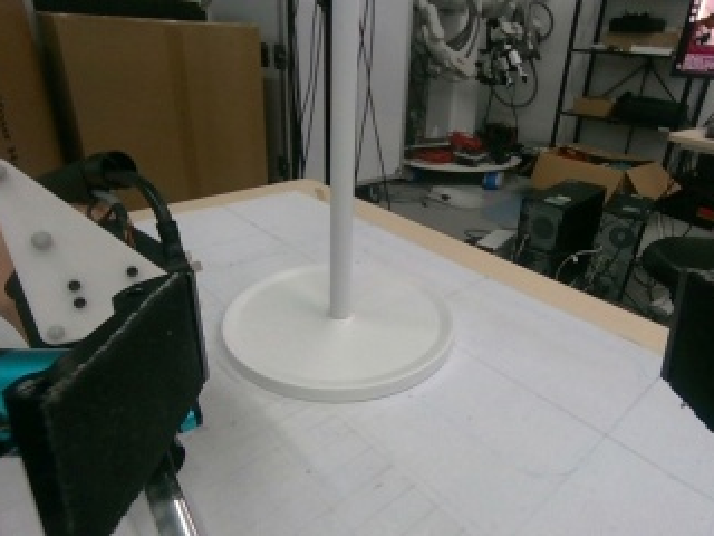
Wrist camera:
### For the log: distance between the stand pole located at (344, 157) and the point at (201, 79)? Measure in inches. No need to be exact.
About 70 in.

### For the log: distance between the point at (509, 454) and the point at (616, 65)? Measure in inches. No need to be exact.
About 138 in.

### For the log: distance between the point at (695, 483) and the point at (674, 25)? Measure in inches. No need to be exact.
About 134 in.

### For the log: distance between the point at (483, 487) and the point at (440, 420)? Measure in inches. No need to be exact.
About 2 in.

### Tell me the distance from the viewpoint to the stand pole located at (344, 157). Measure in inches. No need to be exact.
About 15 in.

